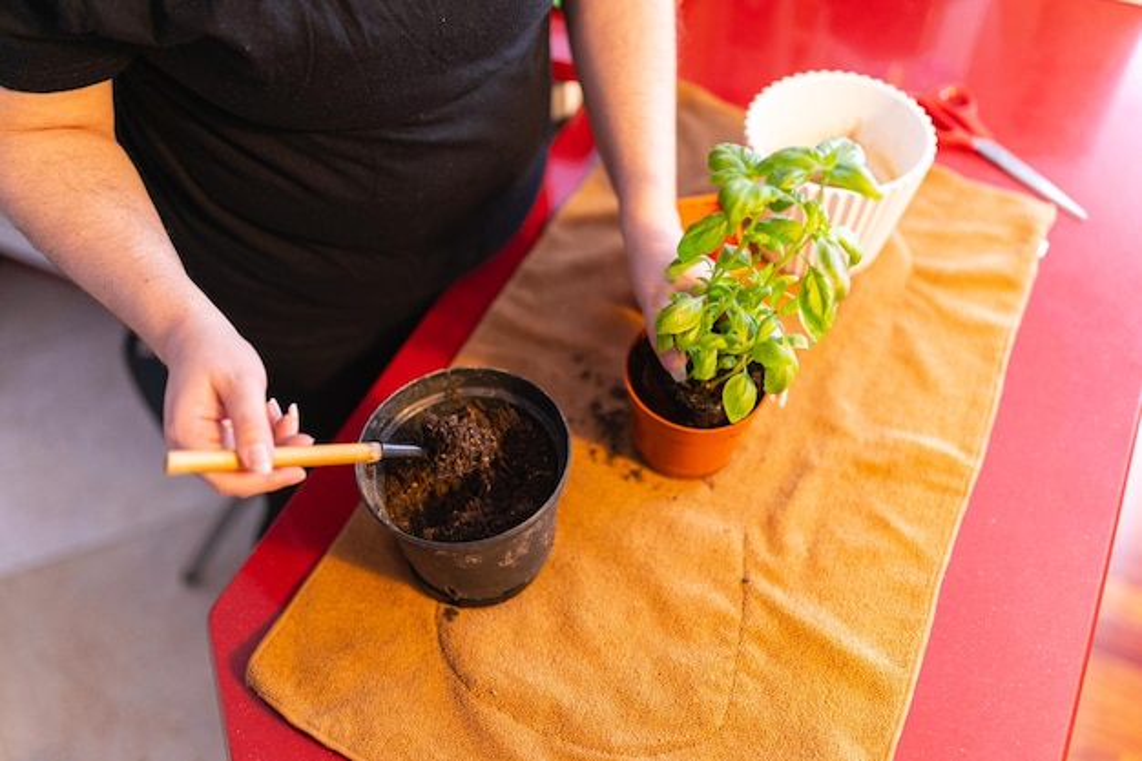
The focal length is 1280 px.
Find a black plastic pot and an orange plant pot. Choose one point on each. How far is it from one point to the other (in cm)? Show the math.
Black plastic pot: at (489, 553), depth ~ 85.2 cm
Orange plant pot: at (679, 438), depth ~ 93.2 cm
Gap across the image ~ 15.1 cm
Depth gap = 93.2 - 85.2 = 8.0 cm
Straight-line distance = sqrt(gap across the image**2 + depth gap**2) = sqrt(15.1**2 + 8.0**2) = 17.1 cm
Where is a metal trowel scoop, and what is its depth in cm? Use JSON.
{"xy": [289, 457], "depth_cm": 81.5}
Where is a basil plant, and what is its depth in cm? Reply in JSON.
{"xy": [765, 269], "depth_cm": 87.7}
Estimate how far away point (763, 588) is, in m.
0.927
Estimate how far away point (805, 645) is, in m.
0.900
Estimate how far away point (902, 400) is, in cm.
103.6
